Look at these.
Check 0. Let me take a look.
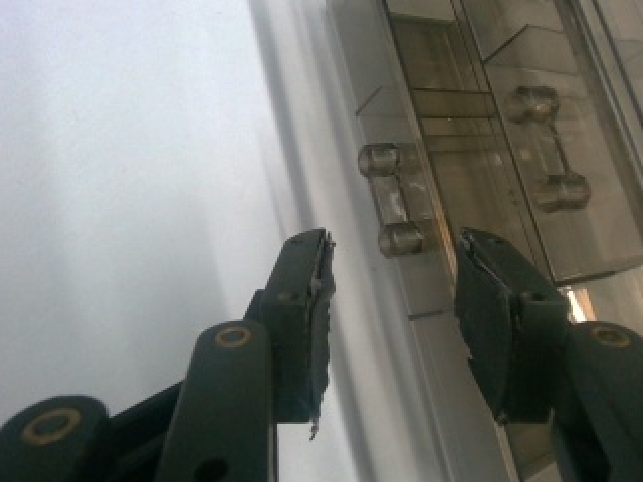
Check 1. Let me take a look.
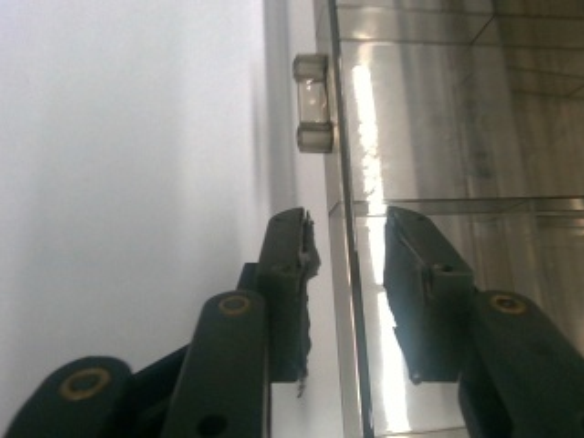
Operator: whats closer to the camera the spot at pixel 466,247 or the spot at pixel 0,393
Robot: spot at pixel 0,393
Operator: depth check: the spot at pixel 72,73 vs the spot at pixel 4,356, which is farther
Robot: spot at pixel 72,73
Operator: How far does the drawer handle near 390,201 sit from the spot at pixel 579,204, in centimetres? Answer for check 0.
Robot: 5.2
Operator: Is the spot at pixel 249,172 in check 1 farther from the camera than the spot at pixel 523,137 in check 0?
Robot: Yes
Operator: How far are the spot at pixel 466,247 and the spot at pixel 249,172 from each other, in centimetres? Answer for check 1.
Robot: 10.2
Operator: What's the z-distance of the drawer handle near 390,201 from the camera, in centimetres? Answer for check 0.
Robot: 13.2
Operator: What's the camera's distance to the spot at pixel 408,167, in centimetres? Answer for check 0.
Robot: 13.0
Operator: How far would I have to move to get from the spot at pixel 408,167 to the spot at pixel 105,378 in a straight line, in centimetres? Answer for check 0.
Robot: 11.5
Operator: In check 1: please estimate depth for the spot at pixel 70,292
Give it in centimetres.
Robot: 14.8
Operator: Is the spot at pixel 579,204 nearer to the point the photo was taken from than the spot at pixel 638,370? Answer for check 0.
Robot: No
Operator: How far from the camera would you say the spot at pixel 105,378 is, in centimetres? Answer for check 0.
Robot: 14.2
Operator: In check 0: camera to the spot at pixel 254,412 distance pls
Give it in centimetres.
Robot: 5.5
